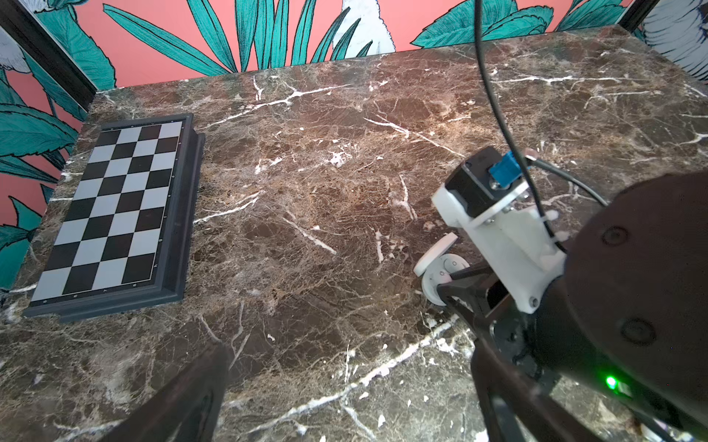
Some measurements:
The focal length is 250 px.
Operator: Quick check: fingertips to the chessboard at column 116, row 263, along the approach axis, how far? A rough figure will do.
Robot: 15 cm
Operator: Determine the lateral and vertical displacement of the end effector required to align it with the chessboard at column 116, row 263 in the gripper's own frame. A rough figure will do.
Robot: 24 cm to the left; 7 cm down
